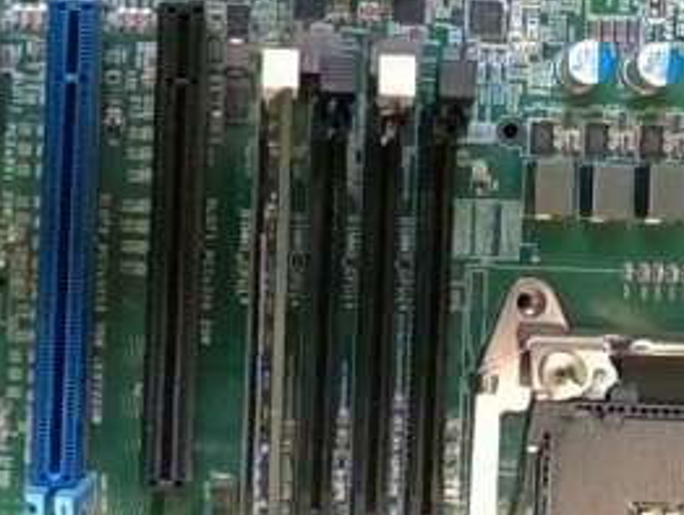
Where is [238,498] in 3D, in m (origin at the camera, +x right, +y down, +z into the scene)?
(-0.020, 0.046, 0.200)

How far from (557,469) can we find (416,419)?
1.12 inches

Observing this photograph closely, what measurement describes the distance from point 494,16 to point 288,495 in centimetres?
10.0

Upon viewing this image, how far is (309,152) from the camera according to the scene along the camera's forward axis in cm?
19.7

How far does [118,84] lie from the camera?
0.195 metres

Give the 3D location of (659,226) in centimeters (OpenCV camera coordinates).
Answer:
(5.9, -0.6, 20.7)

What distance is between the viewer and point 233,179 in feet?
0.649

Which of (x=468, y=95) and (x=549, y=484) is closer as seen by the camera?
(x=468, y=95)

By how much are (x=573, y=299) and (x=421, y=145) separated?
42 mm

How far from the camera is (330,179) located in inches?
7.75

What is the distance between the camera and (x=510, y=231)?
0.204 m

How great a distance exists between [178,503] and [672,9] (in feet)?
0.440

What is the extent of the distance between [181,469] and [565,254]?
0.274 feet

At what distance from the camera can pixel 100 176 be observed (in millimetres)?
195

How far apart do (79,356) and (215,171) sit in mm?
44

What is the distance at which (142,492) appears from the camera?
19.8cm

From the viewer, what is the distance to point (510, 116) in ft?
0.667

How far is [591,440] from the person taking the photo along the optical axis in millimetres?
205

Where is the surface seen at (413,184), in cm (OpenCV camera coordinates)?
(1.3, -1.4, 20.0)

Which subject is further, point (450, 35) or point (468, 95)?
point (450, 35)
